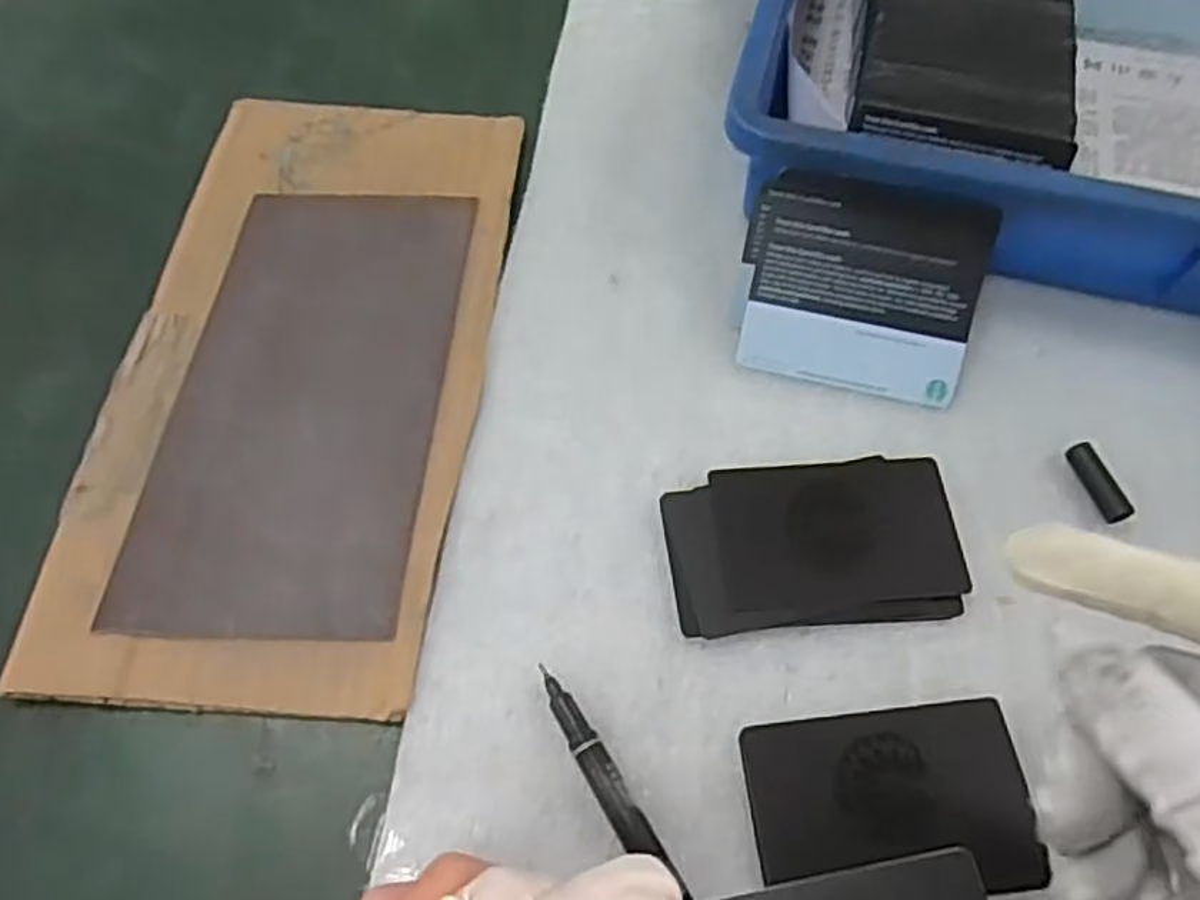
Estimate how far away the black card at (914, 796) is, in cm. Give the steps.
Endpoints: (746, 796), (1028, 796)
Physical size ≈ 8.7 cm
Apparent size = 1028 - 746 = 282 px
Focal length ≈ 900 px
Depth = focal length × physical size / apparent size = 900 × 8.7 / 282 = 27.8 cm
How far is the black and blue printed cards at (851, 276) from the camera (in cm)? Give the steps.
Endpoints: (745, 252), (978, 302)
Physical size ≈ 9.3 cm
Apparent size = √((978 - 745)² + (302 - 252)²) = 238 px
Depth = focal length × physical size / apparent size = 900 × 9.3 / 238 = 35.2 cm
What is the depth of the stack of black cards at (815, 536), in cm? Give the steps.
Endpoints: (667, 558), (958, 534)
Physical size ≈ 10.3 cm
Apparent size = √((958 - 667)² + (558 - 534)²) = 292 px
Depth = focal length × physical size / apparent size = 900 × 10.3 / 292 = 31.7 cm
